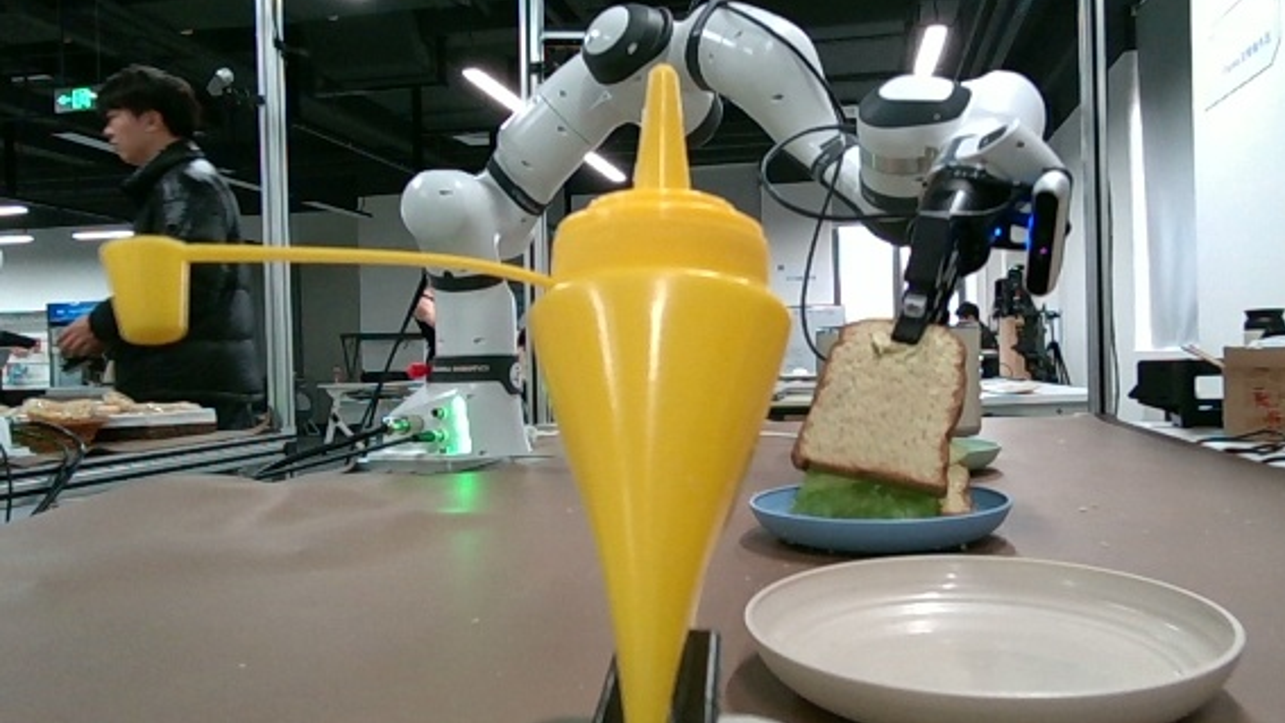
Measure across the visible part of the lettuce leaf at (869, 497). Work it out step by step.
True size ~ 10.7 cm
Edges: (797, 491), (939, 504)
Size in pixels = sqrt((939 - 797)**2 + (504 - 491)**2) = 143 px
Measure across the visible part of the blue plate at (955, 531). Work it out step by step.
True size ~ 16.8 cm
Edges: (757, 519), (1000, 522)
Size in pixels = sqrt((1000 - 757)**2 + (522 - 519)**2) = 243 px
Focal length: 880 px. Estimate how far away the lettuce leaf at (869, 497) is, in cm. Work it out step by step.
Depth = focal length * true size / size in pixels = 880 * 10.7 / 143 = 65.8 cm
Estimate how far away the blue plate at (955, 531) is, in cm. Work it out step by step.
Depth = focal length * true size / size in pixels = 880 * 16.8 / 243 = 60.8 cm
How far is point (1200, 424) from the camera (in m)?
1.532
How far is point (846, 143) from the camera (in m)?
0.969
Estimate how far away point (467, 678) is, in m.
0.376
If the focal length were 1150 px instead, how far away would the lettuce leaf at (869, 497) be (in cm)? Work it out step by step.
Depth = focal length * true size / size in pixels = 1150 * 10.7 / 143 = 86.0 cm
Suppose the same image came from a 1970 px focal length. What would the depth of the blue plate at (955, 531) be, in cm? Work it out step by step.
Depth = focal length * true size / size in pixels = 1970 * 16.8 / 243 = 136.2 cm
